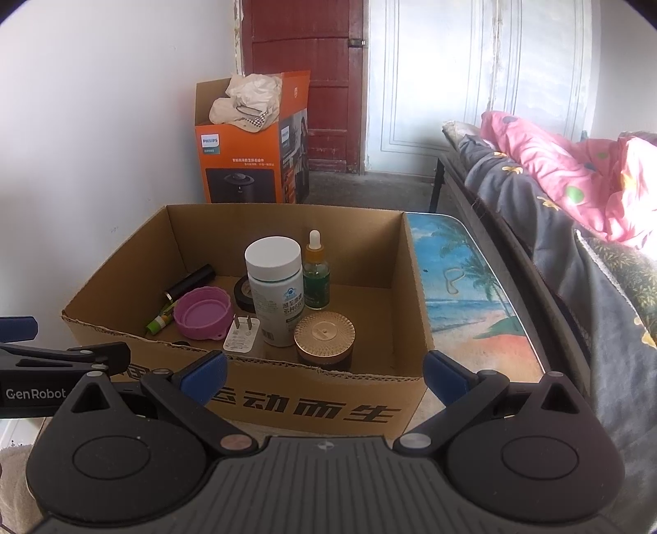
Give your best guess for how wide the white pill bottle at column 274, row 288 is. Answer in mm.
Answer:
48
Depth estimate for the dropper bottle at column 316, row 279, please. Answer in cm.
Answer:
33.3
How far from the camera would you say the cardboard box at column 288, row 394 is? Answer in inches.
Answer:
7.7
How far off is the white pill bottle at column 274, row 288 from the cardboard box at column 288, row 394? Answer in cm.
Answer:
10.0
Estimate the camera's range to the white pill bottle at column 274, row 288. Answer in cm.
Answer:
26.5
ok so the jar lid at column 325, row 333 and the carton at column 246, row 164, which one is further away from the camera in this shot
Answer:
carton
